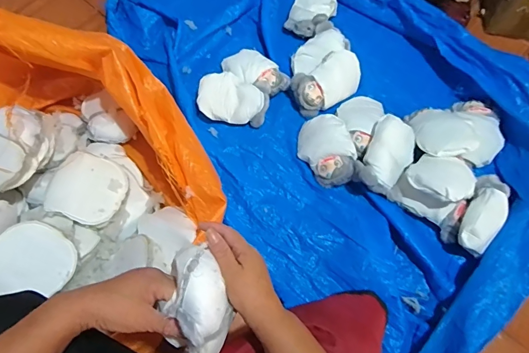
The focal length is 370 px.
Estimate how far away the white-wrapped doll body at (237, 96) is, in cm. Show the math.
Edge pixels: (196, 99), (269, 99)
True size: about 19.0 cm
Size in the image = 269 - 196 = 73 px
Distance from the camera = focal length * true size / size in the image = 370 * 19.0 / 73 = 96.3 cm
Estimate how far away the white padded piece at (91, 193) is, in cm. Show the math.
Edge pixels: (53, 176), (122, 202)
True size: about 16.0 cm
Size in the image = sqrt((122 - 53)^2 + (202 - 176)^2) = 74 px
Distance from the camera = focal length * true size / size in the image = 370 * 16.0 / 74 = 80.0 cm
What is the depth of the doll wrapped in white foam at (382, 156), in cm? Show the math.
Edge pixels: (403, 121), (370, 190)
True size: about 17.8 cm
Size in the image = sqrt((403 - 370)^2 + (190 - 121)^2) = 76 px
Distance from the camera = focal length * true size / size in the image = 370 * 17.8 / 76 = 86.7 cm
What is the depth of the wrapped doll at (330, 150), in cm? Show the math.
Edge pixels: (327, 113), (327, 187)
True size: about 17.8 cm
Size in the image = 187 - 113 = 74 px
Distance from the camera = focal length * true size / size in the image = 370 * 17.8 / 74 = 89.0 cm
